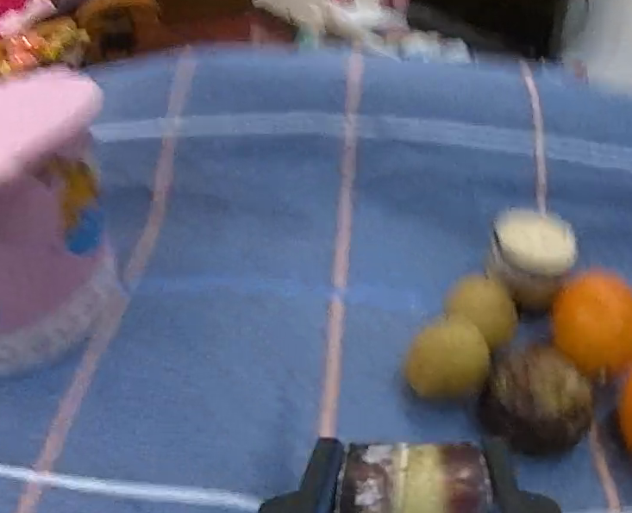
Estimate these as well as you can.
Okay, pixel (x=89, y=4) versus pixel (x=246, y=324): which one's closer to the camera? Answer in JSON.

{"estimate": "pixel (x=246, y=324)"}

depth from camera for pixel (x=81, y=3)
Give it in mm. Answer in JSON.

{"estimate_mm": 2695}

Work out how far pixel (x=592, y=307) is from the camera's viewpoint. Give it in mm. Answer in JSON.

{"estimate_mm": 165}

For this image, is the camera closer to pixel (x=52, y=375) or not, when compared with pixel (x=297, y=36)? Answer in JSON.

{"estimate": true}

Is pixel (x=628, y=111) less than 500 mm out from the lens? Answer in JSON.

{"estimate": true}

